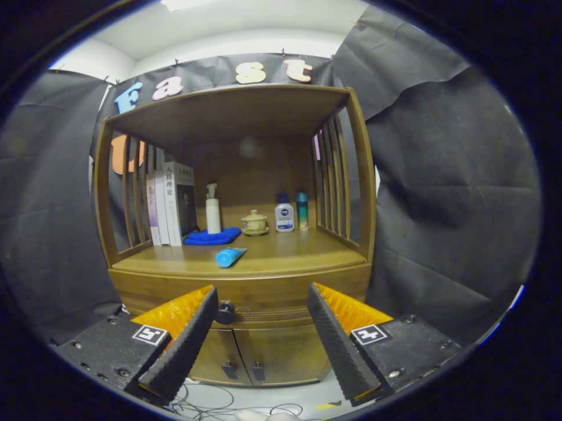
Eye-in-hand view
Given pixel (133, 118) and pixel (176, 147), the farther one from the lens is pixel (176, 147).
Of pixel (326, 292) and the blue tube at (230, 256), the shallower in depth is pixel (326, 292).
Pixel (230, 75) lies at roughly 35 in from the camera.
